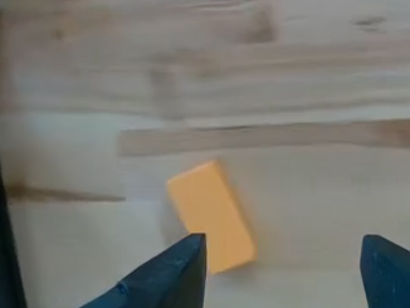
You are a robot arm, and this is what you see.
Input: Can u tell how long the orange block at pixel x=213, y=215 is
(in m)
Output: About 0.064 metres.
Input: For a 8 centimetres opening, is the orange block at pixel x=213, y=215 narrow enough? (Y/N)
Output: Y.
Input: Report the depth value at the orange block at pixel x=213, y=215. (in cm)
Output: About 24.0 centimetres.
